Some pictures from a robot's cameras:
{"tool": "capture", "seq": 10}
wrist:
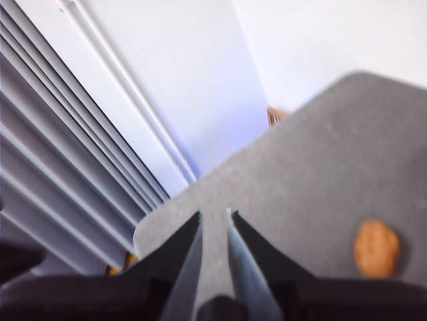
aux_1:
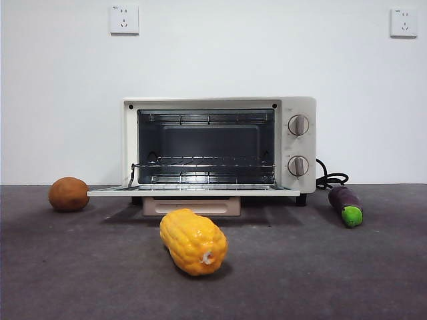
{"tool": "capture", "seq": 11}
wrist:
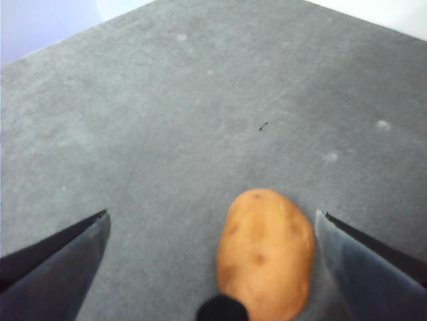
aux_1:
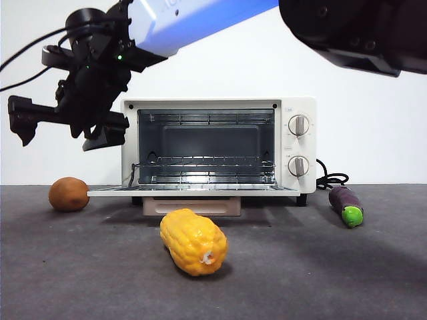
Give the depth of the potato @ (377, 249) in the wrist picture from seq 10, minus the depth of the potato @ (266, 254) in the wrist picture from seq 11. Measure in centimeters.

28 centimeters

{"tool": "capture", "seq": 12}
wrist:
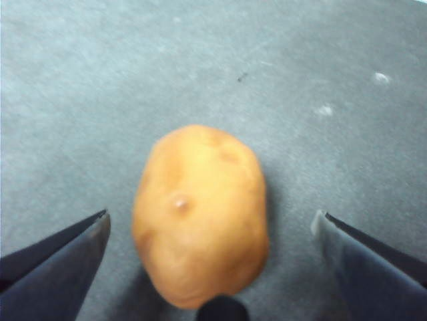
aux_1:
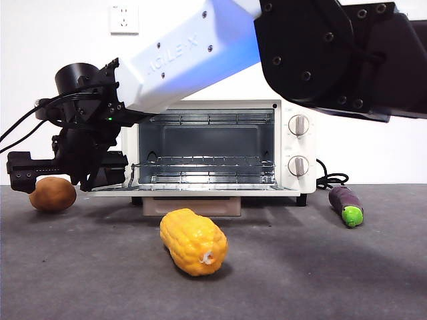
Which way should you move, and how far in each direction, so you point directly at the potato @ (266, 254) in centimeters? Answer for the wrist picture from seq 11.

Right by 3 centimeters, down by 5 centimeters

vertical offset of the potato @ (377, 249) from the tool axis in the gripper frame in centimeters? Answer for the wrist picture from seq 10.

Down by 22 centimeters

